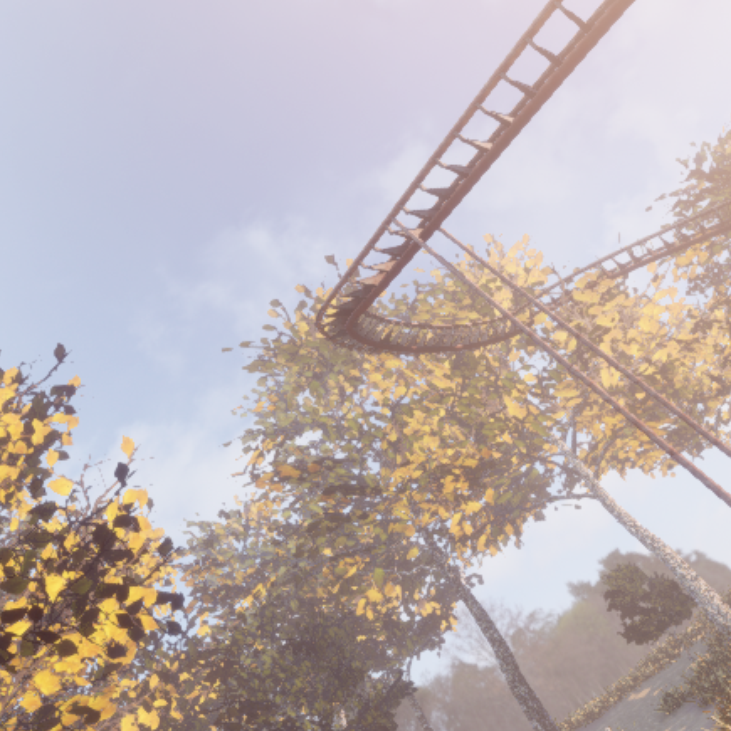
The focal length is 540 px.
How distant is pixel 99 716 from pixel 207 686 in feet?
82.7

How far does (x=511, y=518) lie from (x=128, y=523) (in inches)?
1259

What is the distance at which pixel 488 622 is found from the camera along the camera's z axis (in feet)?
134

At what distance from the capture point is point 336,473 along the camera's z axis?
38.2 m

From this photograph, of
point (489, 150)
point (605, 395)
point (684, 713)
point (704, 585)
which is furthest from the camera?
point (704, 585)

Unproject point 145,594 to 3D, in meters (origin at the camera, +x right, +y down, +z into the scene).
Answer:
(-8.70, 8.97, 20.51)

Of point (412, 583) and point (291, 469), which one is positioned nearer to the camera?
point (291, 469)

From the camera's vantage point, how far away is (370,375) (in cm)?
4260

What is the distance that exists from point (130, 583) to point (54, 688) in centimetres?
429

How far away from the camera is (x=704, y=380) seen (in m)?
40.1

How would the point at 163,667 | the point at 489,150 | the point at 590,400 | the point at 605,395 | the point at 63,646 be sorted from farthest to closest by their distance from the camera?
the point at 590,400
the point at 163,667
the point at 63,646
the point at 489,150
the point at 605,395

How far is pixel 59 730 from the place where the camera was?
22.0m

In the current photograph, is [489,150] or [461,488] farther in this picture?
[461,488]

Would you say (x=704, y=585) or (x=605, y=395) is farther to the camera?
(x=704, y=585)

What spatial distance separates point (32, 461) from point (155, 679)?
1882cm

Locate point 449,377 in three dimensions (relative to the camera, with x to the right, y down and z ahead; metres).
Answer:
(6.10, 0.89, 41.41)

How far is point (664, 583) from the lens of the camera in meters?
35.8

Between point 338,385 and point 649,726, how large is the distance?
3072 centimetres

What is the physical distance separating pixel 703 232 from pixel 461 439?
18961mm

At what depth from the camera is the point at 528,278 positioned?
47.8m

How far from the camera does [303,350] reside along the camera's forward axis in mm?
48389

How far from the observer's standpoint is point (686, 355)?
4249 centimetres

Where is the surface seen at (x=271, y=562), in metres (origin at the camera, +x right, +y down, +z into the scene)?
(-9.78, 19.93, 54.20)
